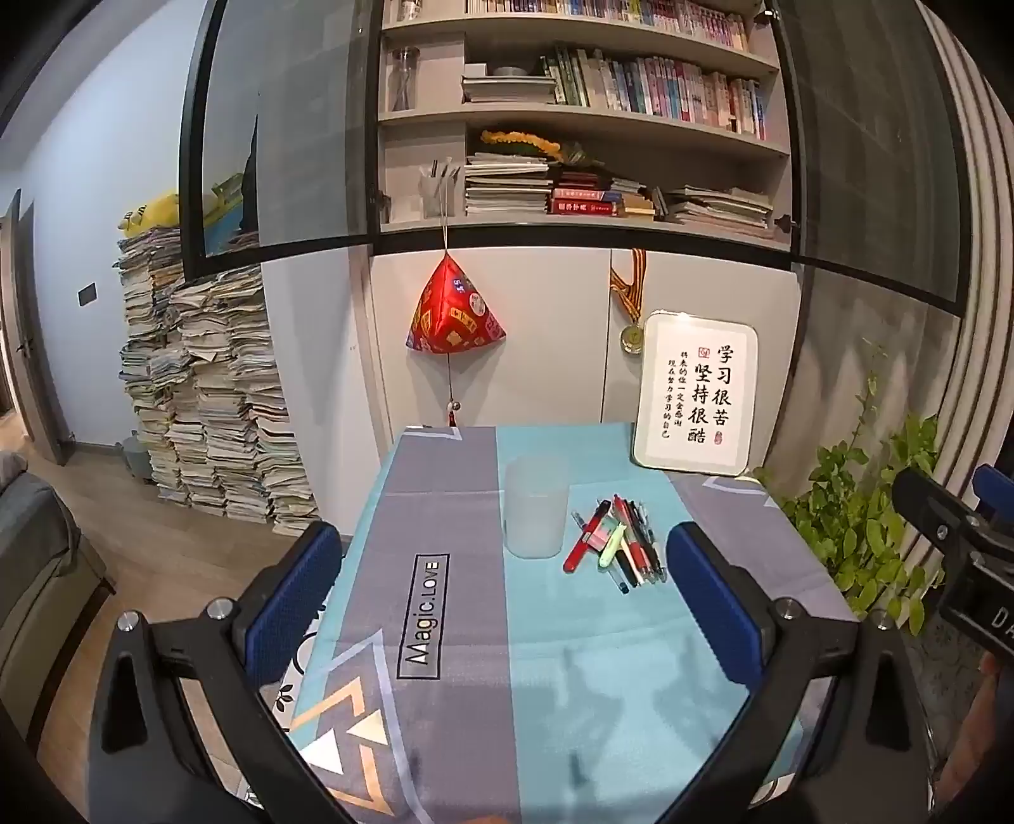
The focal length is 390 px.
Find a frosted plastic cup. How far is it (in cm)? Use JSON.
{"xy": [537, 482], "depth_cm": 43.5}
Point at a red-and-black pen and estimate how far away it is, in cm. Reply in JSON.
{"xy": [578, 550], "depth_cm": 41.9}
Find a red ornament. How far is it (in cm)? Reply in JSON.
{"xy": [452, 319], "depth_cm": 68.9}
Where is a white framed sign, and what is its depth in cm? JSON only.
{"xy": [698, 379], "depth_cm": 55.3}
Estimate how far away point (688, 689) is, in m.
0.254
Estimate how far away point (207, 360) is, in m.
0.904
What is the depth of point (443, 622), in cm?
34.1
